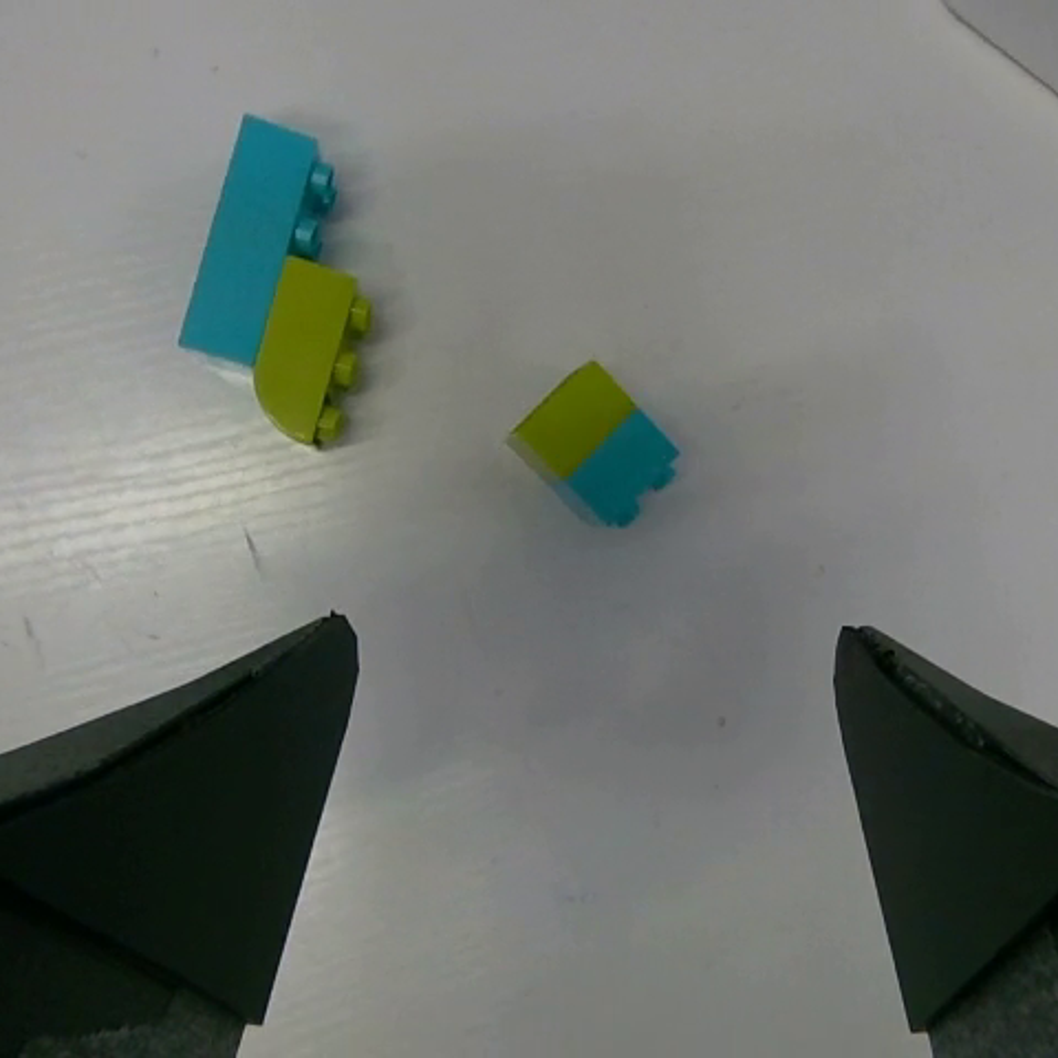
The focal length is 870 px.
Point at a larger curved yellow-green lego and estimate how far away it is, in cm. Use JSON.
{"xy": [305, 364], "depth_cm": 22.9}
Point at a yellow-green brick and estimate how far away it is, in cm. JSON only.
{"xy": [589, 406], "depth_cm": 25.1}
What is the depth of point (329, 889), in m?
0.268
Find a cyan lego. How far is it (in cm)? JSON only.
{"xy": [281, 186], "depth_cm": 22.5}
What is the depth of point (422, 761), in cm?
27.3
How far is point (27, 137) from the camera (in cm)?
23.6
